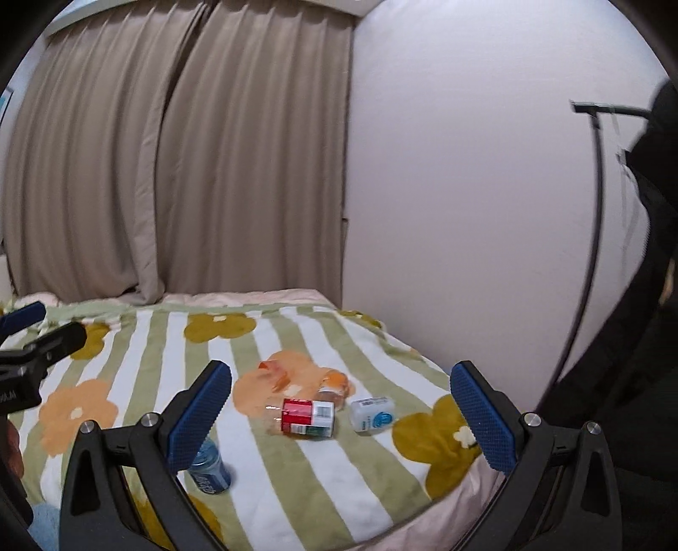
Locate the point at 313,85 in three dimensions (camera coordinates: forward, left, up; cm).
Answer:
(104.4, 14.5, 104.5)

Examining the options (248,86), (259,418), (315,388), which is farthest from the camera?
(248,86)

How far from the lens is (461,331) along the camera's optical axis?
72.1cm

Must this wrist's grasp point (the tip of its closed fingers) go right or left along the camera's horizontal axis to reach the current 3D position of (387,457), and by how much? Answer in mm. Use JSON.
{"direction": "right", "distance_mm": 75}

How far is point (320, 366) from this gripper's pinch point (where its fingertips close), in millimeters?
514

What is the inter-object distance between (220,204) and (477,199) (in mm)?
1012

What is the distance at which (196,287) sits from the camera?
1081 mm

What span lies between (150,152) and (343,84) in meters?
1.021

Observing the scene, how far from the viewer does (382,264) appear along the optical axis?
1.039m

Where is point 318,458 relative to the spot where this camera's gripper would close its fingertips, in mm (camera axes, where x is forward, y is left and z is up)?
(226, 38, -233)

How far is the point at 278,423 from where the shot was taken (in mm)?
395

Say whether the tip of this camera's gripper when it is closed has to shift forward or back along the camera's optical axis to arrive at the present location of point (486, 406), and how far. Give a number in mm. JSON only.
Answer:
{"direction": "back", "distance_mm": 52}

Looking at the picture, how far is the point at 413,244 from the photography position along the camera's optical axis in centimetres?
87.7

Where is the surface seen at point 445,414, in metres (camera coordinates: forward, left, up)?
(0.433, -0.199, -0.239)

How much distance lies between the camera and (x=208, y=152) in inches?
37.05

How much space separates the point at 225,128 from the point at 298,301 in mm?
886

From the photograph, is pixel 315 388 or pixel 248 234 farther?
pixel 248 234

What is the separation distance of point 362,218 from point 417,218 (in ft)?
1.129

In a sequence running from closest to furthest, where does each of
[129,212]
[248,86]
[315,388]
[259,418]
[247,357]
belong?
[259,418]
[315,388]
[247,357]
[129,212]
[248,86]

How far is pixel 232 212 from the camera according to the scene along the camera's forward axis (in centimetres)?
105.7

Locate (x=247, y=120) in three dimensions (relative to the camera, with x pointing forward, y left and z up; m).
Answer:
(0.975, 0.438, 0.785)

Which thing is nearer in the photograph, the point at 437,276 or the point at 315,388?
the point at 315,388

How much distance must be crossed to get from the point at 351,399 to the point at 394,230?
2.185 feet

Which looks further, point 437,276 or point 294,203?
point 294,203

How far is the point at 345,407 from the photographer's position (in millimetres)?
479

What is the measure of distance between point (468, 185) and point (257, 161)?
2.923 feet

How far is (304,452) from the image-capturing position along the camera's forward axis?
1.196 ft
